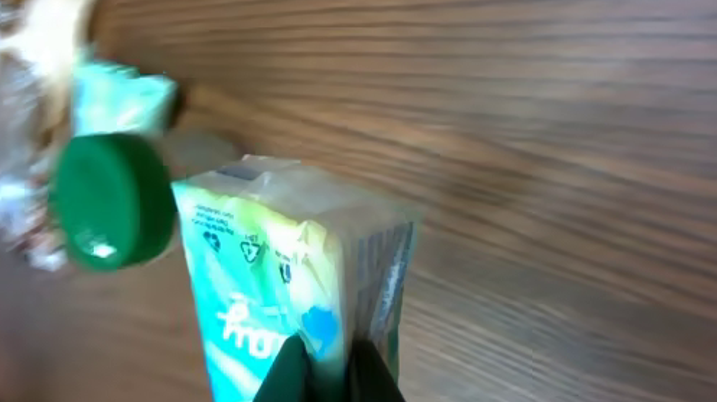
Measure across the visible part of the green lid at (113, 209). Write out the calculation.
True span ≈ 6.1 cm
Opposite edges: (99, 134), (125, 265)
Span in pixels = √((125 - 99)² + (265 - 134)²) = 134 px
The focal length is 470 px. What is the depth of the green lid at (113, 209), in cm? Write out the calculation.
Depth = focal length · true span / span in pixels = 470 · 6.1 / 134 = 21.4 cm
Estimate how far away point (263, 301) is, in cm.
9.5
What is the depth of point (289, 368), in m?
0.078
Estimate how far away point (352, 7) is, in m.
0.232
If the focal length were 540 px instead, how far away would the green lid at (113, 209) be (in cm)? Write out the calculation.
Depth = focal length · true span / span in pixels = 540 · 6.1 / 134 = 24.6 cm
